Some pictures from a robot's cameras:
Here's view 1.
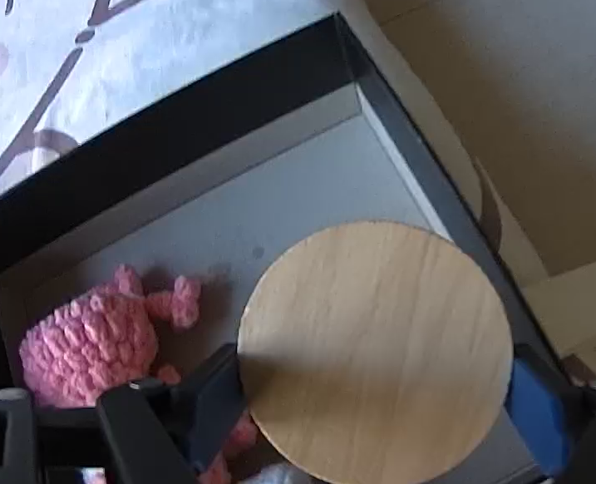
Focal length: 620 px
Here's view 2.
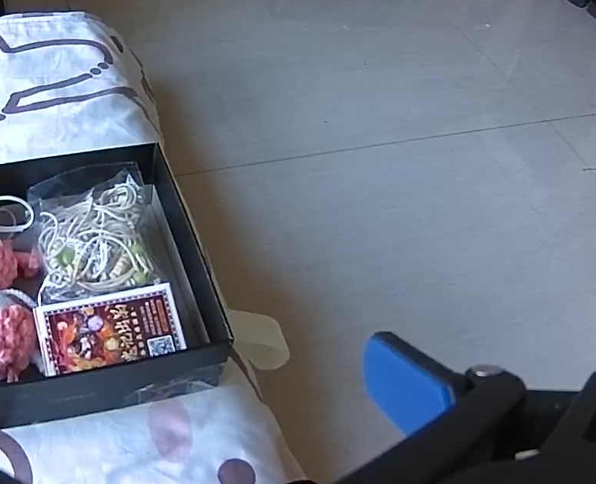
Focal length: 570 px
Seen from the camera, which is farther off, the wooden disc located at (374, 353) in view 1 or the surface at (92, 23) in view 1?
surface at (92, 23) in view 1
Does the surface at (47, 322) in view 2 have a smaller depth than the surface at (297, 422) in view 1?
no
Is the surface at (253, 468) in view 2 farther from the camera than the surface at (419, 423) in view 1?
yes
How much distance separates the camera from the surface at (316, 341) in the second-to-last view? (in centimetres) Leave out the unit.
12.6
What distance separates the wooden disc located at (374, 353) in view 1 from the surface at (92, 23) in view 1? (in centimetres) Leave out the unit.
29.9
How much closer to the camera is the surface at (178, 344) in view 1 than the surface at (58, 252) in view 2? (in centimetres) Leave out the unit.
10.9
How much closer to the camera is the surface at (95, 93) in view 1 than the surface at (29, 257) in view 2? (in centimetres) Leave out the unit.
5.3
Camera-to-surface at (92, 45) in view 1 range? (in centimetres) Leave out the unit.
33.3
